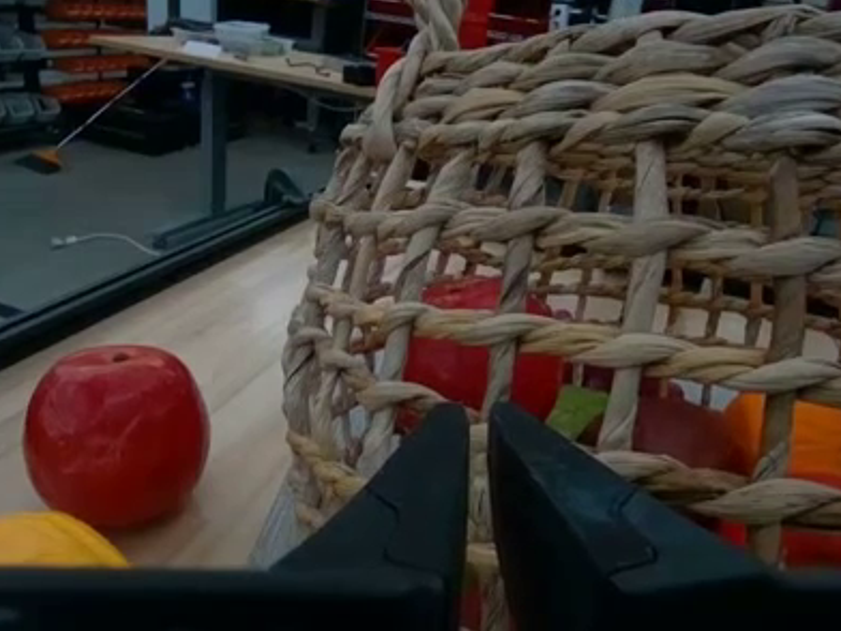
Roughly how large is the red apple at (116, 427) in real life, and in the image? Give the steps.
Real size: about 8.2 cm
Opposite edges: (116, 346), (116, 526)
Apparent size = 526 - 346 = 180 px
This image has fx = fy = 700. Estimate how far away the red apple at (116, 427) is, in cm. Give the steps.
Depth = focal length * real size / apparent size = 700 * 8.2 / 180 = 31.9 cm
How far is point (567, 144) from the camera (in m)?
0.144
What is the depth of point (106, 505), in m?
0.304
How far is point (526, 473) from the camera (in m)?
0.082
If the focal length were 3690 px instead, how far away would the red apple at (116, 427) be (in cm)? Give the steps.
Depth = focal length * real size / apparent size = 3690 * 8.2 / 180 = 168.1 cm
